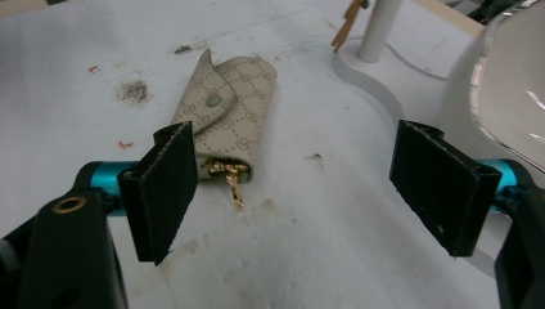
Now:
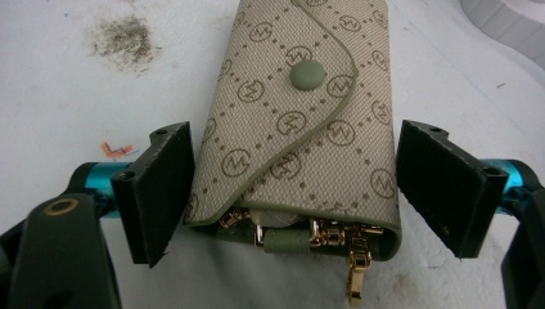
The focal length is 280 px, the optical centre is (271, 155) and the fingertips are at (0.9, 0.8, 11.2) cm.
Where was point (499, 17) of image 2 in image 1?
[348, 72]
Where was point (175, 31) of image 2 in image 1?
[161, 86]
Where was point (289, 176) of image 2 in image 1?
[200, 141]
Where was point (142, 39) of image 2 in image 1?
[143, 91]
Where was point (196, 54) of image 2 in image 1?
[171, 97]
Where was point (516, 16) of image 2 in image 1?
[353, 70]
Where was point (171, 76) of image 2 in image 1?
[157, 109]
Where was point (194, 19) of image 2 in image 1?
[172, 80]
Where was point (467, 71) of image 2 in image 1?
[328, 101]
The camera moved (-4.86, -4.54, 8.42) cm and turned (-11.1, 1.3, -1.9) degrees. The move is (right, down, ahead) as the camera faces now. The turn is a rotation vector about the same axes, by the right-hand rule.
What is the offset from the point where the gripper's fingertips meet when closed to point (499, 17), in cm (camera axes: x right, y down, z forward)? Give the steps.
Same point in image 1: (348, 72)
Lens distortion: small
Without the rotation = (348, 72) rotated by (11.1, -1.3, 1.9) degrees = (351, 12)
Parallax in x = 351 − 499 = -148 px
Pixels from centre = 351 − 271 = 80 px
Depth = (focal length × move right − pixels from centre × move ahead) ÷ parallax = (280 × (-4.86) − 80 × 8.42) ÷ (-148) = (-1360.8 − 673.6) ÷ (-148) = -2034.4 ÷ (-148) = 13.7 cm
Right of the camera ≈ 11.3 cm
Down from the camera ≈ -6.8 cm
Offset = (right, down, depth) − fingertips = (11.3, -6.8, 13.7) − (0.9, 0.8, 11.2) = (10.4, -7.6, 2.5) cm
Would the fingertips close on that exact spot? no
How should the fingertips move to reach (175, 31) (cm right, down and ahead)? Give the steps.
Same point in image 1: (161, 86)
Lens distortion: small
Without the rotation = (161, 86) rotated by (11.1, -1.3, 1.9) degrees = (149, 20)
Parallax in x = 149 − 175 = -26 px
Pixels from centre = 149 − 271 = -122 px
Depth = (focal length × move right − pixels from centre × move ahead) ÷ parallax = (280 × (-4.86) − (-122) × 8.42) ÷ (-26) = (-1360.8 − (-1027.24)) ÷ (-26) = -333.56 ÷ (-26) = 12.8 cm
Right of the camera = (x − centre x) × depth ÷ focal length = (175 − 271) × 12.8 ÷ 280 = -4.4 cm
Down from the camera = (y − centre y) × depth ÷ focal length = (31 − 155) × 12.8 ÷ 280 = -5.7 cm
Offset = (right, down, depth) − fingertips = (-4.4, -5.7, 12.8) − (0.9, 0.8, 11.2) = (-5.3, -6.5, 1.6) cm
Would the fingertips close on that exact spot? no
